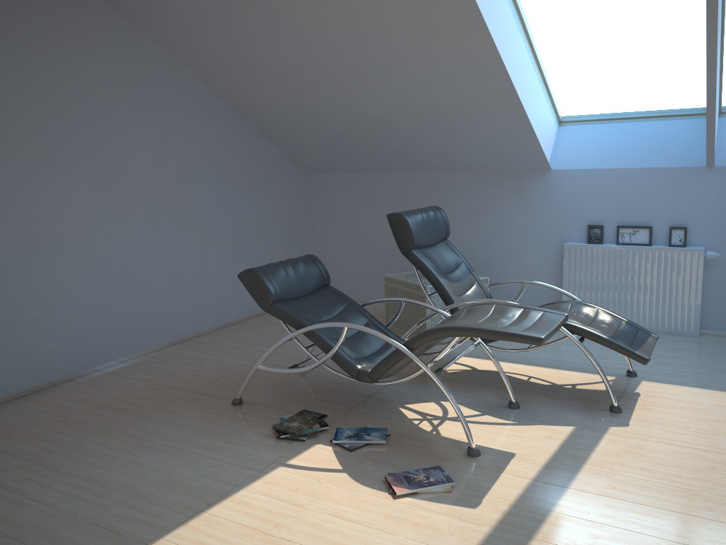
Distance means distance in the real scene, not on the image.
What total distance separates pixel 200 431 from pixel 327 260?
12.9 ft

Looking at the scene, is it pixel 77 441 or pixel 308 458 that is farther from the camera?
pixel 77 441

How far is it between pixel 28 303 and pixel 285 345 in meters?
2.12

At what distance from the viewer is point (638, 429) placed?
12.3ft

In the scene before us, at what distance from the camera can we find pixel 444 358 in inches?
205

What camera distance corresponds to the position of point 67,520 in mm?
2954

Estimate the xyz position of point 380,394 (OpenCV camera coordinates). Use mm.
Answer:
(123, 864, 4442)

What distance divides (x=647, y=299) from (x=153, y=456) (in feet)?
14.7

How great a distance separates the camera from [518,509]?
2939 mm

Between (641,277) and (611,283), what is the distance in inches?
10.7

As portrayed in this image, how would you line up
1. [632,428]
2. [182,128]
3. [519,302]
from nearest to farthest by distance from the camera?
1. [632,428]
2. [182,128]
3. [519,302]

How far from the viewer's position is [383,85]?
5329 millimetres

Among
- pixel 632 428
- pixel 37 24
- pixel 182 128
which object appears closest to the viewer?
pixel 632 428

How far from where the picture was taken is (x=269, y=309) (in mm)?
4100

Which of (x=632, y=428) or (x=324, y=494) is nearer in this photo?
(x=324, y=494)

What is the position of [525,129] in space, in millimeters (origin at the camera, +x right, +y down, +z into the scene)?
(1424, -1256, 5527)

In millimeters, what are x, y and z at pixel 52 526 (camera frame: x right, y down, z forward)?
(-1435, 1173, 2909)

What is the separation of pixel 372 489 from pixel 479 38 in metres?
3.15

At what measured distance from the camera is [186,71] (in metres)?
5.80

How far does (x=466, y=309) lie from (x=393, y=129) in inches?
102

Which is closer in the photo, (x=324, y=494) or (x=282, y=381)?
(x=324, y=494)

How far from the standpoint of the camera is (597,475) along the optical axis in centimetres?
323

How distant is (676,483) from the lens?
3.12 meters
